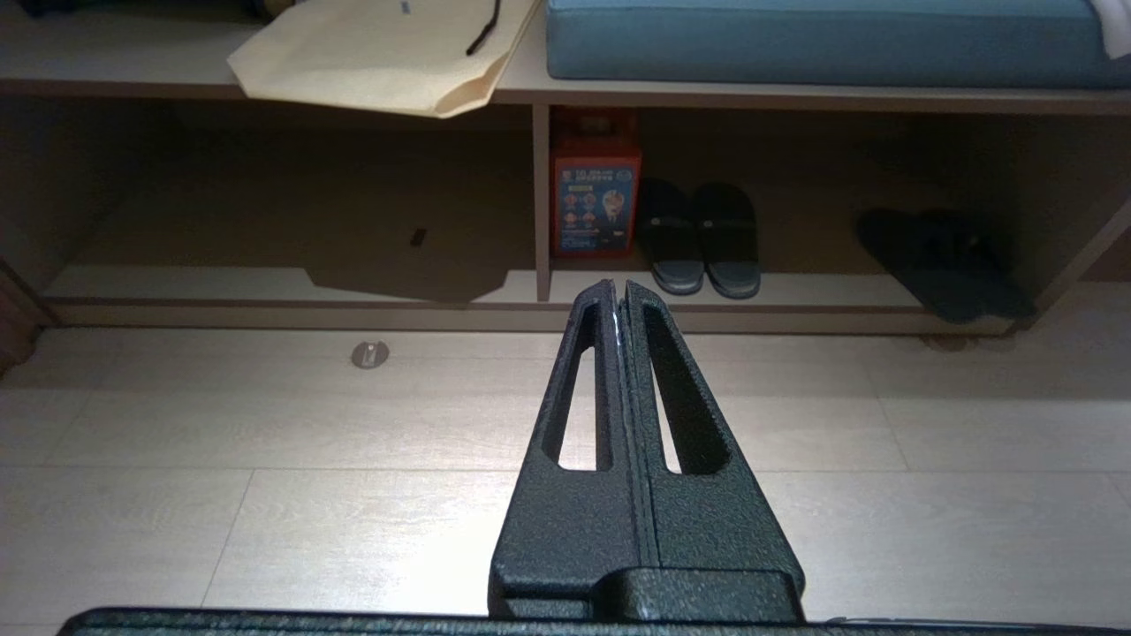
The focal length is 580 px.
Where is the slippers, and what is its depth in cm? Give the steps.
Pixel: (944, 264)
Edges: (896, 210), (1011, 320)
Apparent span = sqrt((1011 - 896)^2 + (320 - 210)^2) = 159 px
True span: about 26.2 cm
Distance = focal length * true span / apparent span = 580 * 26.2 / 159 = 95.6 cm
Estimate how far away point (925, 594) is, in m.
0.707
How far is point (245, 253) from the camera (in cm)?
96.6
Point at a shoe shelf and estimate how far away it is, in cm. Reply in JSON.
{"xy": [541, 211], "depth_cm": 78.2}
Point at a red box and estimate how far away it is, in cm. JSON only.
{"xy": [595, 191], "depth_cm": 88.7}
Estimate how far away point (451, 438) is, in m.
0.830
